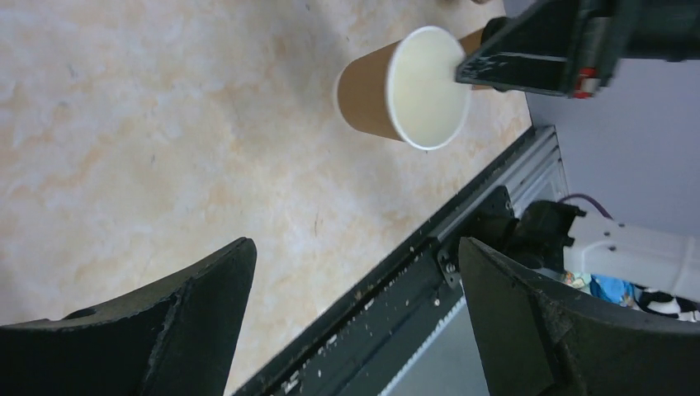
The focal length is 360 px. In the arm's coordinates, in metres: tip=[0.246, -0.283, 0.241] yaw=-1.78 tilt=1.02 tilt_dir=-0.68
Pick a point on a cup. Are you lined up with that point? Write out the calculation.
Cup: at (426, 115)
Spot straight below the gripper: (211, 217)
Gap right in the image ≈ 0.130 m
Gap up in the image ≈ 0.087 m
Image right, in the arm's axes = (cos(yaw), sin(yaw)) = (cos(-1.78), sin(-1.78)) = (-0.208, -0.978)
Image up, in the arm's axes = (-sin(yaw), cos(yaw)) = (0.978, -0.208)
Move = gap right × image right + gap up × image up = 0.130 × (-0.208, -0.978) + 0.087 × (0.978, -0.208) = (0.058, -0.145) m
New position = tip + move = (0.246, -0.283) + (0.058, -0.145) = (0.304, -0.428) m
Distance to move = √(0.058² + (-0.145)²) = 0.156 m
Lined up (within 0.02 m)? 0.156 ≥ 0.02, so no
